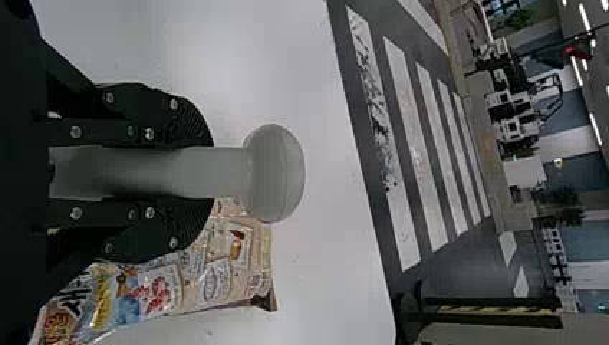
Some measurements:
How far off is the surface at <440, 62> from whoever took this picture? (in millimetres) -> The camera is 5199 millimetres from the surface at <440, 62>.
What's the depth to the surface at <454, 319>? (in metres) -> Approximately 1.972 metres.
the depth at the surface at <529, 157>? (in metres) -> The surface at <529, 157> sits about 7.374 metres away.
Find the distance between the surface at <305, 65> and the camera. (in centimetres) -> It's 56.1 centimetres away.
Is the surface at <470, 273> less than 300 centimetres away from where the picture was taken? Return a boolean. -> false
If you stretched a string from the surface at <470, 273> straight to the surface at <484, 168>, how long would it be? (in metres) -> Looks like 2.911 metres.
